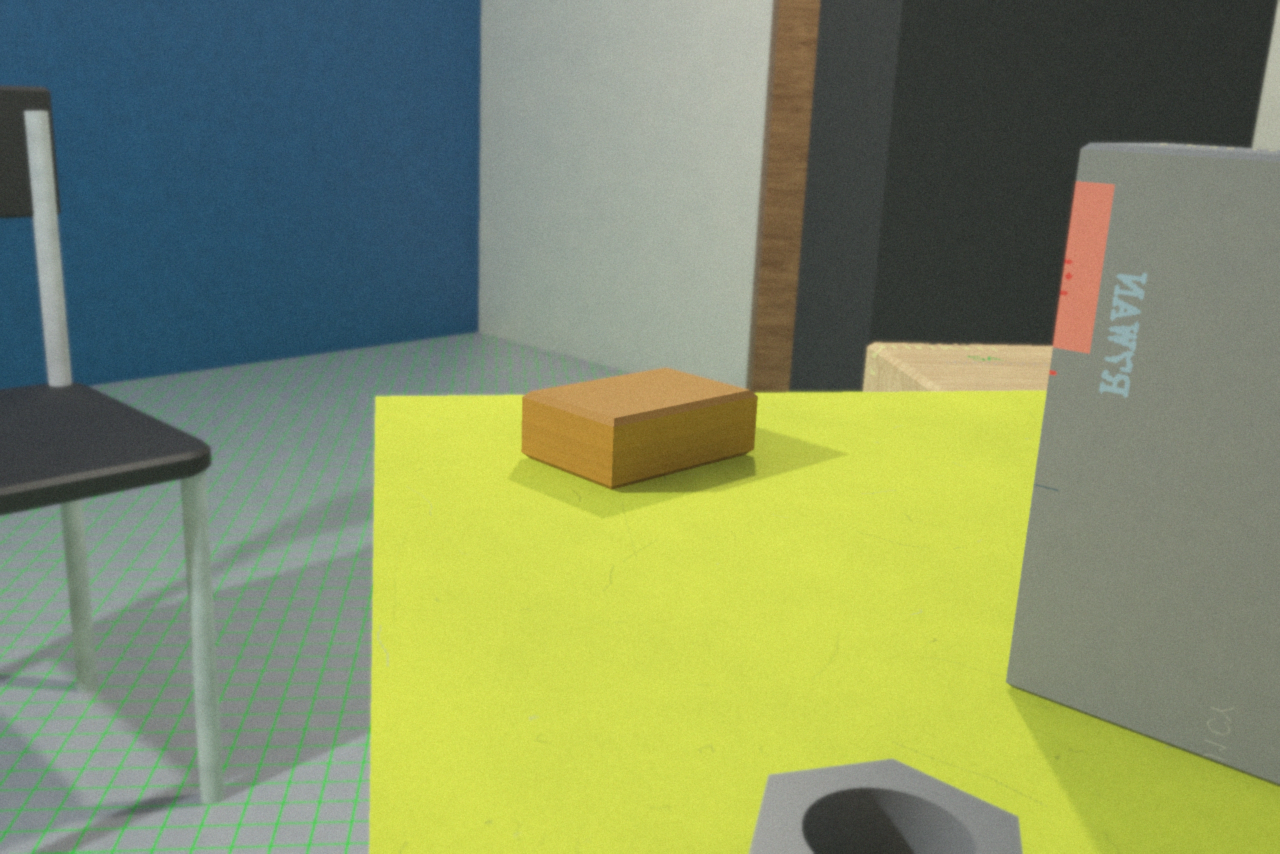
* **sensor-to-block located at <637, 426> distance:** 25.6 centimetres.
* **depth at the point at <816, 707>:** 16.9 centimetres.
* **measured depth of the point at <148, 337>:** 349.2 centimetres.
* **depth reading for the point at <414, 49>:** 392.9 centimetres.
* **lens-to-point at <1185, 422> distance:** 15.3 centimetres.
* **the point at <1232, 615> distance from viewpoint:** 15.3 centimetres.
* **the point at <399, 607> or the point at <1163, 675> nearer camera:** The point at <1163, 675>.
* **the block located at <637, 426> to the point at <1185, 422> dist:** 12.5 centimetres.
